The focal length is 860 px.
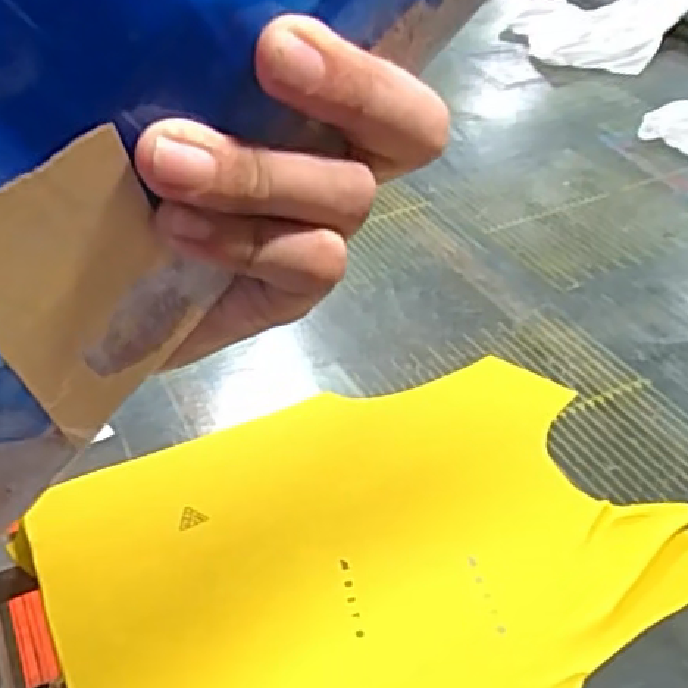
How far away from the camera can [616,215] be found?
1.036m

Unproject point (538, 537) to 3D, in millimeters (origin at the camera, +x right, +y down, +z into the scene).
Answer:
(147, 146, 639)

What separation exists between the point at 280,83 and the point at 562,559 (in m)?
0.506

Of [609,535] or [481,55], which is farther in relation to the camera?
[481,55]

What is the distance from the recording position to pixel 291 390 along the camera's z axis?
0.808 metres

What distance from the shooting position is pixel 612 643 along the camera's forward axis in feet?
1.845

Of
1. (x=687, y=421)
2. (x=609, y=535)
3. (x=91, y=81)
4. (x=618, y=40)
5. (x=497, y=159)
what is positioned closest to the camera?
(x=91, y=81)

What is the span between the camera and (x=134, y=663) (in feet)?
1.879

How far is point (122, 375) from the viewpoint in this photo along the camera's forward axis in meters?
0.227

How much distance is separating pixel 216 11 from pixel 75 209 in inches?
2.01

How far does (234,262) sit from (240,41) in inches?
1.89

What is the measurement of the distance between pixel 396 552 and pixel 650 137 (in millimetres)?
785

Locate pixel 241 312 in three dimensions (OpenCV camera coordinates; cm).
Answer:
(-2.8, -0.8, 23.7)

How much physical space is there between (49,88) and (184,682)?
478 mm

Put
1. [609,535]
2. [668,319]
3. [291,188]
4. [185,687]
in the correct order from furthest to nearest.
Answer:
[668,319] → [609,535] → [185,687] → [291,188]

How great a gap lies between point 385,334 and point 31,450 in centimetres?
66.4

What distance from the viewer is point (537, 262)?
0.959 m

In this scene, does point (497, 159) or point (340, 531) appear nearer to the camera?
point (340, 531)

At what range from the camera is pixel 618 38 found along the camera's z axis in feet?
4.769

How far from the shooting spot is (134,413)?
2.599ft

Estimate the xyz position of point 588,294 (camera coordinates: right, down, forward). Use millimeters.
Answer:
(251, -48, 905)

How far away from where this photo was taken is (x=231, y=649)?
0.579 m

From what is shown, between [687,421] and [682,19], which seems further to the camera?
[682,19]
